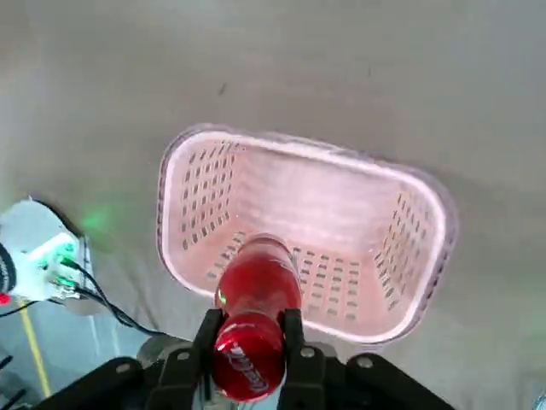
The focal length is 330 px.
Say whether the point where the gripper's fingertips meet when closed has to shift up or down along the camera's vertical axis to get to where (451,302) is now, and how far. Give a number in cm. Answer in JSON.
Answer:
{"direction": "down", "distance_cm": 9.4}

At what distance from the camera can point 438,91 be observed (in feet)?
1.332

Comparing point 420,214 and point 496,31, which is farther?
point 496,31

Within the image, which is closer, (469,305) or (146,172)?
(469,305)

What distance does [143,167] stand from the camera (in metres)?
0.561

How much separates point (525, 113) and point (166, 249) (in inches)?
17.80

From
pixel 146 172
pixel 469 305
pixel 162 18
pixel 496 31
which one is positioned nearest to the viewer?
pixel 496 31

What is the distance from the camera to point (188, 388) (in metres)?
0.088

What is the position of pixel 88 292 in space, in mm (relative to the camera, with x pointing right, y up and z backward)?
(-386, -179, -681)

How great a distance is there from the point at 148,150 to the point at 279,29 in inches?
11.08

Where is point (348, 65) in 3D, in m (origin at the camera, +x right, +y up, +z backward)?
(0.095, 0.181, -0.421)

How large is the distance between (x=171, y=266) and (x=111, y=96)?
0.318 m

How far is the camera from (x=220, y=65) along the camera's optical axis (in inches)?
18.21

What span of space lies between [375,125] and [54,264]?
617mm

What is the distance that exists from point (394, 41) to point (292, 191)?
23.7cm

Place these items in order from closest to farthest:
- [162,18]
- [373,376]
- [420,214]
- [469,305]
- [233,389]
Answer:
[373,376]
[233,389]
[420,214]
[162,18]
[469,305]

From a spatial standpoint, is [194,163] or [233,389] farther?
[194,163]

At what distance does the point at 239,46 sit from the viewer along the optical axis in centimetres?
44.6

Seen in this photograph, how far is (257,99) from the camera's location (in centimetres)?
46.6

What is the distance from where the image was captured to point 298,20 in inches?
16.36

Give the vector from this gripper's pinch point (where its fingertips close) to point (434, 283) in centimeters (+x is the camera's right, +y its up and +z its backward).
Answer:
(16.2, -1.8, -15.7)

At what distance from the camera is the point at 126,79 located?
1.664ft

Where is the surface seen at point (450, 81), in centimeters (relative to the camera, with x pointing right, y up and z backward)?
(21.5, 15.2, -39.9)

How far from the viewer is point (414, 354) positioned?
562 mm

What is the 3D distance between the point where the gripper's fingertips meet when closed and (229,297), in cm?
1.9

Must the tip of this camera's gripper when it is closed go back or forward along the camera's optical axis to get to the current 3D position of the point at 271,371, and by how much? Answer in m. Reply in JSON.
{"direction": "back", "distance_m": 0.037}

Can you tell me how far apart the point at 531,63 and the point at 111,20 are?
551 mm
